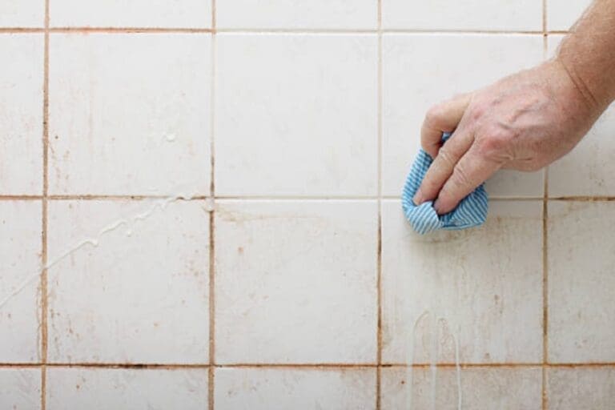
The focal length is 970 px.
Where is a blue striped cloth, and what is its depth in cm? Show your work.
Location: (426, 210)
Edges: (404, 185), (481, 223)
Size in pixels = sqrt((481 - 404)**2 + (223 - 185)**2) = 86 px
Real size ~ 7.5 cm
Depth = focal length * real size / size in pixels = 970 * 7.5 / 86 = 84.6 cm
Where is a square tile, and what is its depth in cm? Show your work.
Location: (464, 289)
Edges: (383, 315), (540, 262)
Size in pixels = sqrt((540 - 383)**2 + (315 - 262)**2) = 166 px
Real size ~ 15.1 cm
Depth = focal length * real size / size in pixels = 970 * 15.1 / 166 = 88.2 cm
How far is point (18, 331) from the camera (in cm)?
87.7
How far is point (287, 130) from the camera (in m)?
0.878
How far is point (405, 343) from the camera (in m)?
0.880
